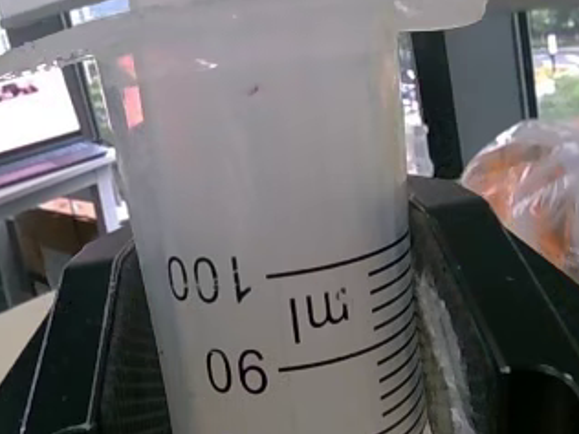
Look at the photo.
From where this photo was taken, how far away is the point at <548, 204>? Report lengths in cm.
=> 38.5 centimeters
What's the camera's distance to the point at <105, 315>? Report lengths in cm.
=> 7.5 centimeters
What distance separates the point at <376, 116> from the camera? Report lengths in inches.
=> 3.0 inches
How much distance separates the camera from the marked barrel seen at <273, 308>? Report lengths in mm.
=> 75 millimeters
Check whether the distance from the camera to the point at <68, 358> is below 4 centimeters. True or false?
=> False
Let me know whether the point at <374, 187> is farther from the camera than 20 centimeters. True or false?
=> False
